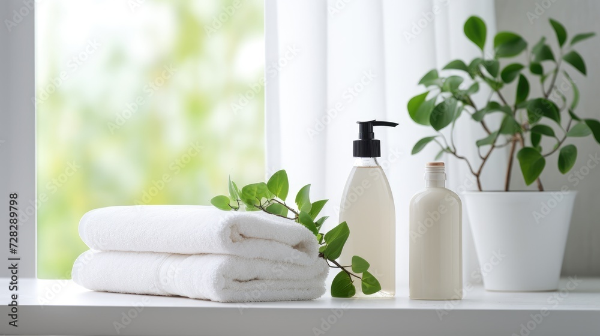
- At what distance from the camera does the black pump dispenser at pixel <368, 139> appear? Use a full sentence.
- Along the camera's viewing axis, the black pump dispenser at pixel <368, 139> is 0.976 m out.
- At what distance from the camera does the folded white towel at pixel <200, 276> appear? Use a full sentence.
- Along the camera's viewing axis, the folded white towel at pixel <200, 276> is 0.885 m out.
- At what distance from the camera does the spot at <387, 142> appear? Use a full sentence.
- Along the camera's viewing axis, the spot at <387, 142> is 1.159 m out.
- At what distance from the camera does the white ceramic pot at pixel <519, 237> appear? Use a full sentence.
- Along the camera's viewing axis, the white ceramic pot at pixel <519, 237> is 1.045 m out.
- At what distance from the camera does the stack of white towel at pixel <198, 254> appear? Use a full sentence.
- Along the camera's viewing axis, the stack of white towel at pixel <198, 254> is 0.918 m out.
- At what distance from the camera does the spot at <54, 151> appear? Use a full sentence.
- Along the camera's viewing axis, the spot at <54, 151> is 1.381 m out.
